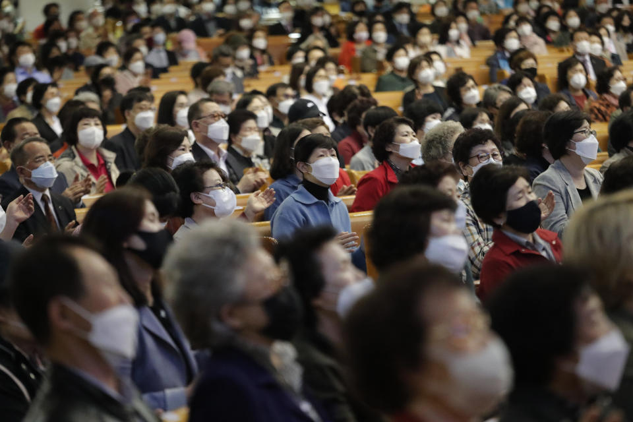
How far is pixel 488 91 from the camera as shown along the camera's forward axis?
14109 millimetres

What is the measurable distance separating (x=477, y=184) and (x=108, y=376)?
10.6 feet

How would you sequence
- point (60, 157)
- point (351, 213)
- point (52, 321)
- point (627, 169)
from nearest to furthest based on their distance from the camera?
point (52, 321) < point (627, 169) < point (351, 213) < point (60, 157)

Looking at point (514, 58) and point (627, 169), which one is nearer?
point (627, 169)

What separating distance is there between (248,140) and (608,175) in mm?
4984

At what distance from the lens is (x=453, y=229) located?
17.9 ft

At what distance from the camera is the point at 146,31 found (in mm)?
23562

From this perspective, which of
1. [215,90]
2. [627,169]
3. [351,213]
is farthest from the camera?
[215,90]

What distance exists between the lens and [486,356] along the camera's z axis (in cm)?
340

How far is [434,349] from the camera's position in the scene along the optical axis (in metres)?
3.41

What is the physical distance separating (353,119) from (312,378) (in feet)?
30.1

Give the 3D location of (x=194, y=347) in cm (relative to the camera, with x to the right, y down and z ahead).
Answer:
(-34, 38, 479)

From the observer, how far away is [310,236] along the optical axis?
466cm

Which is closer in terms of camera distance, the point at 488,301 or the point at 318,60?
the point at 488,301

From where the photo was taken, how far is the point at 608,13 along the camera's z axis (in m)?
24.7

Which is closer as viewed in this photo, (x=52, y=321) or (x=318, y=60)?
(x=52, y=321)

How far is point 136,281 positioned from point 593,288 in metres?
1.43

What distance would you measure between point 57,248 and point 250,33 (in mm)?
20284

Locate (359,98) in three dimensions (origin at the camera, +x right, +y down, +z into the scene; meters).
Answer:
(0.35, -0.90, 13.99)

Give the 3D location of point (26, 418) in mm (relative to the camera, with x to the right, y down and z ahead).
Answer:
(-676, 483, 4055)

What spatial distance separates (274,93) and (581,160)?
6.70 meters

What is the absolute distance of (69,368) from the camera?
12.4 feet

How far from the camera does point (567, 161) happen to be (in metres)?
9.19
